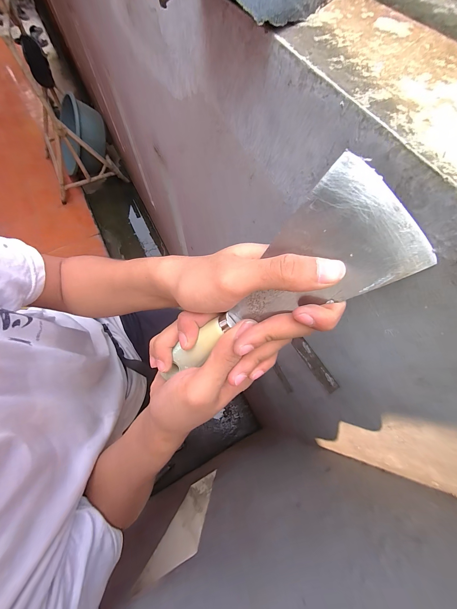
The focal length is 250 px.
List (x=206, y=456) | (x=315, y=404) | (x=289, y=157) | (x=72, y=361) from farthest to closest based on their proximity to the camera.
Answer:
(x=206, y=456) → (x=315, y=404) → (x=72, y=361) → (x=289, y=157)

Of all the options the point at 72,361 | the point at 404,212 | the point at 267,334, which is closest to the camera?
the point at 404,212

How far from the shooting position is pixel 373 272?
140mm

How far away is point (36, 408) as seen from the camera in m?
0.26

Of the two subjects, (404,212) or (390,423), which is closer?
(404,212)

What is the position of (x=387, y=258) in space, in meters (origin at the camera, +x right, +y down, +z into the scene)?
(0.085, -0.025, 0.134)

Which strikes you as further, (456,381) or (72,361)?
(72,361)

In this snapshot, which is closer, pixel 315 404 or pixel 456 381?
pixel 456 381

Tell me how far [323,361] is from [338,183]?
21.5 cm

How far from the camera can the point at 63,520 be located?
0.795 ft

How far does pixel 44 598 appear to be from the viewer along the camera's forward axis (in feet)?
0.64

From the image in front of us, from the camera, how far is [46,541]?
0.22 m

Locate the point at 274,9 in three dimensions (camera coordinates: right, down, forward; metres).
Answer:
(0.028, -0.178, 0.152)

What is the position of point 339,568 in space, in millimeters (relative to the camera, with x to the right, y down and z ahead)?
(81, 192, 184)

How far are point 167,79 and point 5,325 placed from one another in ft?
1.28

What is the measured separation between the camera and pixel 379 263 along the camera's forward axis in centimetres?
13.7

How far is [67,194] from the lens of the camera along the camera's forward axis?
85.22 inches

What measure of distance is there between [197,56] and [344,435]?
471mm

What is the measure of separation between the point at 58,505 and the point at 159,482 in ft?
4.01

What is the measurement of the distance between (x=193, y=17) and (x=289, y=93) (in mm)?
157

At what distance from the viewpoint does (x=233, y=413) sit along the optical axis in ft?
4.80

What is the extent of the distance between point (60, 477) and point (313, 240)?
32.4cm

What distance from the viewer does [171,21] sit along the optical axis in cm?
28.0
